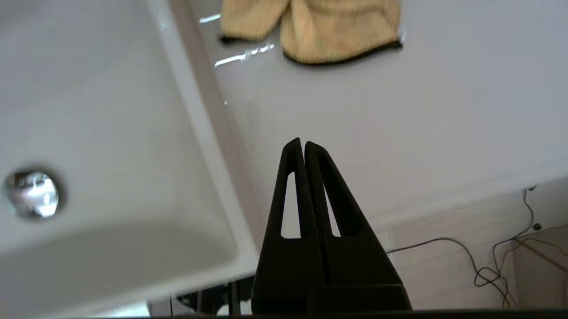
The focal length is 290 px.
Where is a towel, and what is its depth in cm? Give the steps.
Position in the image: (310, 26)
Edge pixels: (221, 32), (399, 32)
Span in the image = 399 - 221 = 178 px
Actual span ~ 16.2 cm
Distance from the camera = focal length * actual span / span in the image = 290 * 16.2 / 178 = 26.4 cm
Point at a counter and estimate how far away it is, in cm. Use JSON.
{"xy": [399, 111], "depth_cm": 28.3}
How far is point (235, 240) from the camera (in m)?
0.259
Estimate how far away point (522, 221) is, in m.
1.228
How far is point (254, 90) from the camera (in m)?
0.277
